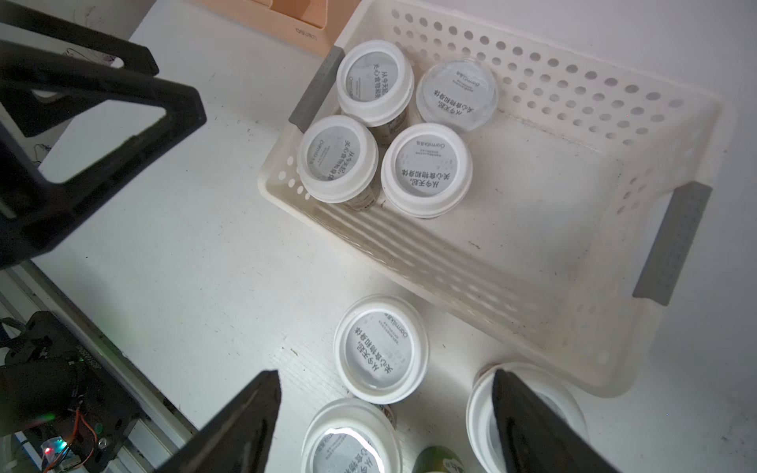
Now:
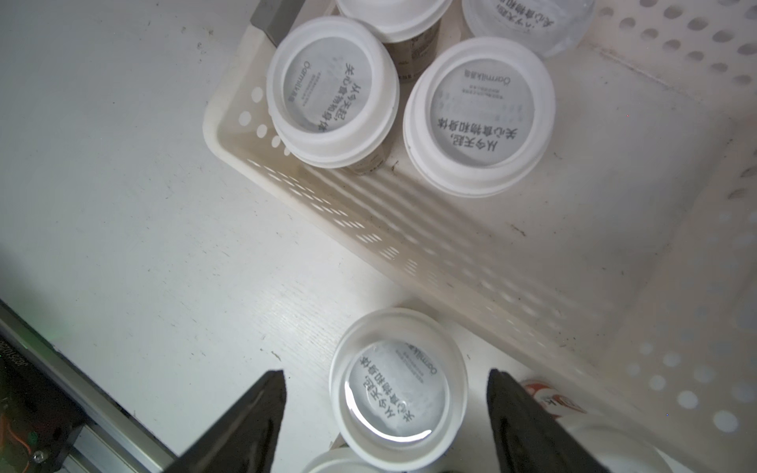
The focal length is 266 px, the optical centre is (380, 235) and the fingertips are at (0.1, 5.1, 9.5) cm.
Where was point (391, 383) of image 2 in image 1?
[376, 345]
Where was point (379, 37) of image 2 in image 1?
[365, 124]
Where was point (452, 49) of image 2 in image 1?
[407, 130]
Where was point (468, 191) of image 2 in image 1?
[422, 213]
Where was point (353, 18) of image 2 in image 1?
[349, 115]
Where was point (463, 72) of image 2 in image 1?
[415, 142]
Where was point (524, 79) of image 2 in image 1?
[450, 145]
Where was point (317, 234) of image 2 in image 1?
[327, 254]
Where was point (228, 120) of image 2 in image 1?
[272, 176]
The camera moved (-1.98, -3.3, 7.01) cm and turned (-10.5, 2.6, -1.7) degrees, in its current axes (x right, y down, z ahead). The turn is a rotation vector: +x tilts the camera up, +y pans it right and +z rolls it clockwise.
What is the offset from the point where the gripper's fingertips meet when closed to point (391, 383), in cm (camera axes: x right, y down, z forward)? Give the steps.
In image 1: (376, 345)
Lens distortion: small
Without the rotation = (376, 345) rotated by (10.5, -2.6, 1.7) degrees = (362, 291)
Parallax in y = 291 - 383 = -92 px
Pixels from centre = 291 - 235 = 56 px
Depth = (focal length · move down - pixels from centre · move ahead) / parallax = (266 · (-3.3) - 56 · 7.01) / (-92) = (-877.8 - 392.56) / (-92) = -1270.36 / (-92) = 13.8 cm
Right of the camera ≈ 0.6 cm
Down from the camera ≈ 7.2 cm
From the fingertips = (right, down, depth) - fingertips = (0.6, 7.2, 13.8) - (0.1, 5.1, 9.5) = (0.5, 2.1, 4.3) cm
If I closed now, would that point be between the fingertips? no
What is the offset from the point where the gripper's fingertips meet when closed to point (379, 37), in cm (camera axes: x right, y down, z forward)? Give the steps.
In image 1: (365, 124)
Lens distortion: small
Without the rotation = (365, 124) rotated by (10.5, -2.6, 1.7) degrees = (355, 60)
Parallax in x = 355 - 379 = -24 px
Pixels from centre = 355 - 380 = -25 px
Depth = (focal length · move right - pixels from centre · move ahead) / parallax = (266 · (-1.98) - (-25) · 7.01) / (-24) = (-526.68 - (-175.25)) / (-24) = -351.43 / (-24) = 14.6 cm
Right of the camera ≈ -0.1 cm
Down from the camera ≈ -10.1 cm
From the fingertips = (right, down, depth) - fingertips = (-0.1, -10.1, 14.6) - (0.1, 5.1, 9.5) = (-0.2, -15.2, 5.1) cm
If I closed now, would that point be between the fingertips? no
